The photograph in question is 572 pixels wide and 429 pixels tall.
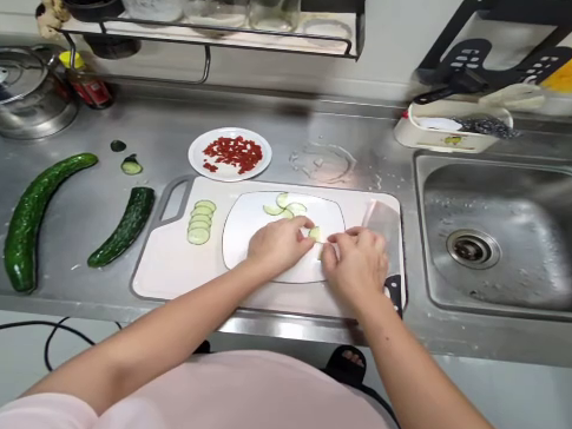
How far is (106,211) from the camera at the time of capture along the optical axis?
0.598 m

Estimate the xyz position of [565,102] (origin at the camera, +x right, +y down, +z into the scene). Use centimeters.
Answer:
(48.1, -26.0, 65.0)

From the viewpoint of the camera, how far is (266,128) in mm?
715

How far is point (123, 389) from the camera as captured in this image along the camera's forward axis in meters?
0.325

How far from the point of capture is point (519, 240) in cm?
86.2

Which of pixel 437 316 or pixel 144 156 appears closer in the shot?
pixel 437 316

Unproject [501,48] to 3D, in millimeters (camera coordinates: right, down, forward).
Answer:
(326, -335, 550)

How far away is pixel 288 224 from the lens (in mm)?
519

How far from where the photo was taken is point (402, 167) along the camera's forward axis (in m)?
0.701

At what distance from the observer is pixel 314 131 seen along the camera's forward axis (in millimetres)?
711

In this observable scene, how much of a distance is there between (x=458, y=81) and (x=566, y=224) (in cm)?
54.5

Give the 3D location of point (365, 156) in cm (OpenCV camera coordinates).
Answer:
(14.6, -14.3, 69.0)

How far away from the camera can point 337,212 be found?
0.606m

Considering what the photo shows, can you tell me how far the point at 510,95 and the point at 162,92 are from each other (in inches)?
25.31

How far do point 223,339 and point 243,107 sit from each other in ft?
3.927

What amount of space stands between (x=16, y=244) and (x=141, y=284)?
7.92 inches

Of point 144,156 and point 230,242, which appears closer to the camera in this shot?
point 230,242

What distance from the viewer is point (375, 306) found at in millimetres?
487

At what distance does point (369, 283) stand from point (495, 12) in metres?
0.478

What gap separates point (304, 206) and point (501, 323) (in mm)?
354
